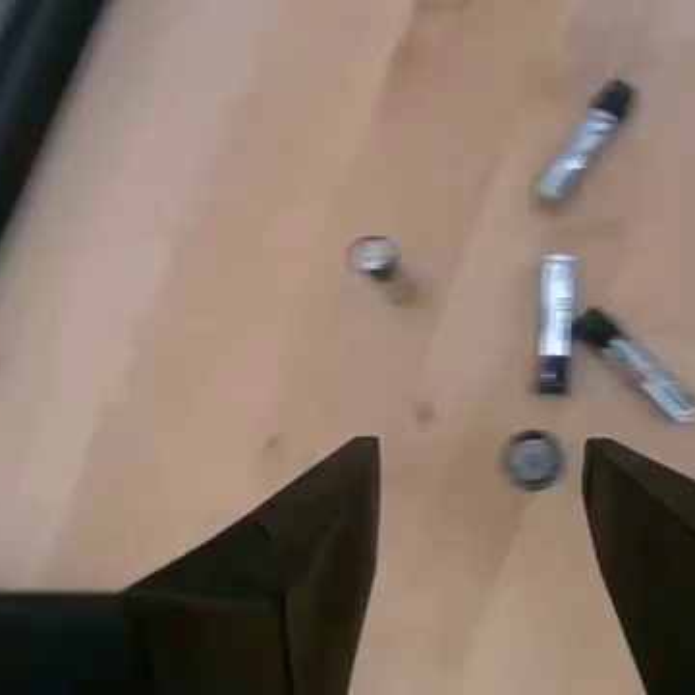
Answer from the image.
Question: As seen in the frame, should the small dark-tipped battery at pixel column 607, row 114 be carried up or down to reach the small dark-and-silver battery at pixel column 533, row 462?
Answer: Down.

Question: From the camera's view, is the small dark-tipped battery at pixel column 607, row 114 to the right of my hand?
Answer: Yes.

Question: If the gripper were moved 5.3 cm forward, would its fingertips pass beyond the small dark-tipped battery at pixel column 607, row 114?
Answer: No.

Question: is the small dark-and-silver battery at pixel column 533, row 462 right of my fingertips?
Answer: Yes.

